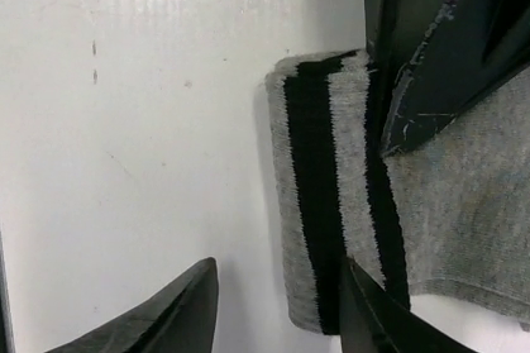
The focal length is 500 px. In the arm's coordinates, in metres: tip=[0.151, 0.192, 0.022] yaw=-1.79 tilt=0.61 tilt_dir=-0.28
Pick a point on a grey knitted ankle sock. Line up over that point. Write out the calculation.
Grey knitted ankle sock: at (515, 216)
Going straight down, the gripper lands at: (276, 252)
Offset right in the image: about 0.075 m
Offset up in the image: about 0.014 m
Image right, in the arm's axes = (cos(yaw), sin(yaw)) = (cos(-1.79), sin(-1.79)) = (-0.217, -0.976)
Image up, in the arm's axes = (-sin(yaw), cos(yaw)) = (0.976, -0.217)
Move = offset right * image right + offset up * image up = 0.075 * (-0.217, -0.976) + 0.014 * (0.976, -0.217) = (-0.003, -0.076) m
Target = tip + move = (0.151, 0.192) + (-0.003, -0.076) = (0.148, 0.116) m
Distance to move = sqrt((-0.003)^2 + (-0.076)^2) = 0.076 m
Lined up to begin with (within 0.02 m)? 0.076 >= 0.02, so no
